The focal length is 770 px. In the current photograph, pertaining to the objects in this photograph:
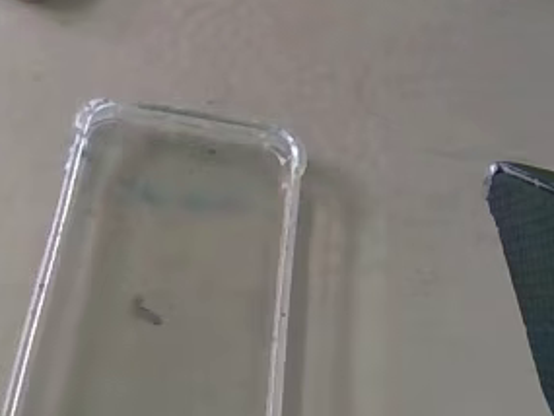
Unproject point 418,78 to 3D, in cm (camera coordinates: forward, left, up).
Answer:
(23.7, -4.2, 3.9)

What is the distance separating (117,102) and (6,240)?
0.05 meters

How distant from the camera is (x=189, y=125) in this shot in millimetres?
214

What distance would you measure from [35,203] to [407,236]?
0.319 feet

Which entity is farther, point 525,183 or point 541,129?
point 541,129

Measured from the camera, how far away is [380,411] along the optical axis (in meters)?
0.18

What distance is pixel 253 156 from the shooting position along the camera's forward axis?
213mm

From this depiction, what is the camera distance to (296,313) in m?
0.19

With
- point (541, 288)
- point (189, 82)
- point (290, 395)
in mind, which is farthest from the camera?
point (189, 82)

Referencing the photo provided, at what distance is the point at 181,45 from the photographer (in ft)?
0.75

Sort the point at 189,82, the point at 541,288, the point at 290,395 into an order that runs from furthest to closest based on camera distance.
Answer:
the point at 189,82
the point at 290,395
the point at 541,288

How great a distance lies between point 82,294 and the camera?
185 mm

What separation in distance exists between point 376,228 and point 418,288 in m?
0.02

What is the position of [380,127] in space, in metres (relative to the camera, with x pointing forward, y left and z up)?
(0.225, -0.029, 0.023)

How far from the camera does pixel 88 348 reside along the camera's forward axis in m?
0.18

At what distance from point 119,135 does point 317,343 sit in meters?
0.08

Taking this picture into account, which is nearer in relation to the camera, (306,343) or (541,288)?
(541,288)

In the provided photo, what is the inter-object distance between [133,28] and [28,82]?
3.7 centimetres

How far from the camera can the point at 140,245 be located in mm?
194

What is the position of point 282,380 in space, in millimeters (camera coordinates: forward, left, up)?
(184, -1, -40)

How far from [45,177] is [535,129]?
141 mm

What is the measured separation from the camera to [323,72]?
23.2cm

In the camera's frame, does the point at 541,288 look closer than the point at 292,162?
Yes
